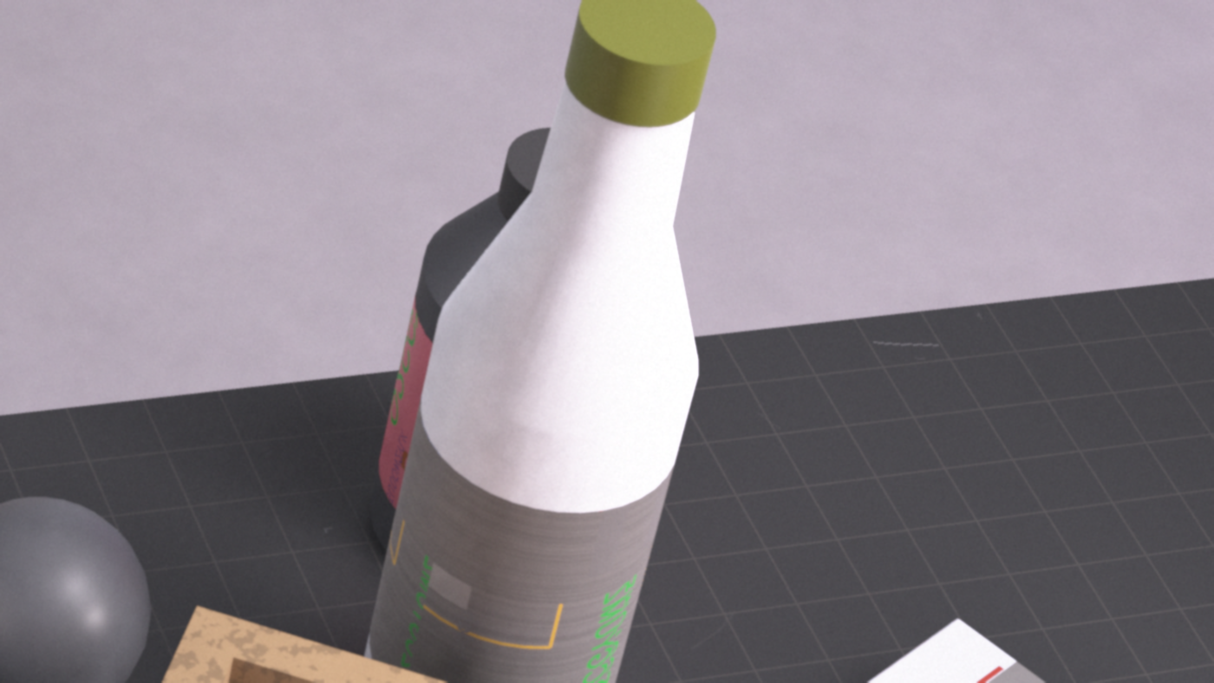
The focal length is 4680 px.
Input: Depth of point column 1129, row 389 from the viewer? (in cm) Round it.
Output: In camera coordinates, point column 1129, row 389 has a depth of 131 cm.
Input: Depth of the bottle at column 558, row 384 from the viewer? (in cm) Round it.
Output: In camera coordinates, the bottle at column 558, row 384 has a depth of 103 cm.
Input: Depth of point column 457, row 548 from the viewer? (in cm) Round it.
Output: In camera coordinates, point column 457, row 548 has a depth of 106 cm.
